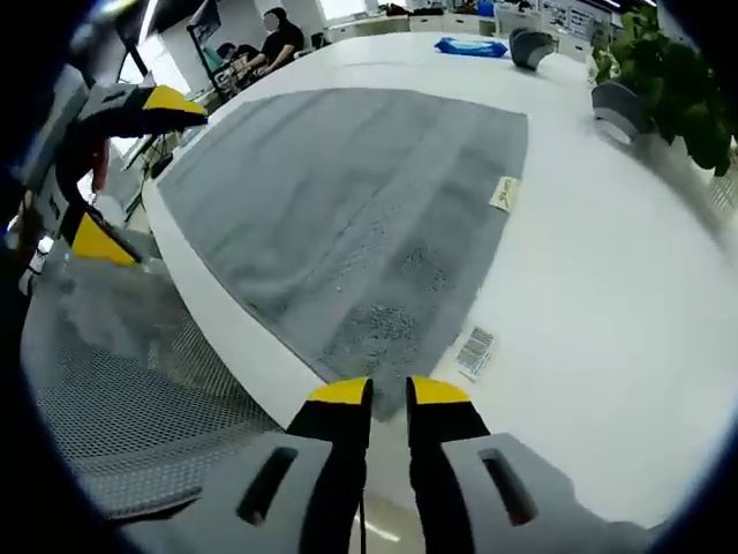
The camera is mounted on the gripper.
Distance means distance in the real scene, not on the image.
the spot at pixel (407, 237) distance from the spot at pixel (258, 233) = 5.3 inches
camera range to the spot at pixel (215, 353) = 6.1 inches
Euclidean distance the spot at pixel (499, 396) to the spot at pixel (358, 174) = 8.0 inches
estimated depth of the spot at pixel (499, 396) = 4.3 inches
the spot at pixel (558, 416) depth from viewpoint = 3.7 inches
distance between the spot at pixel (558, 416) and the spot at pixel (215, 353) = 9.6 inches
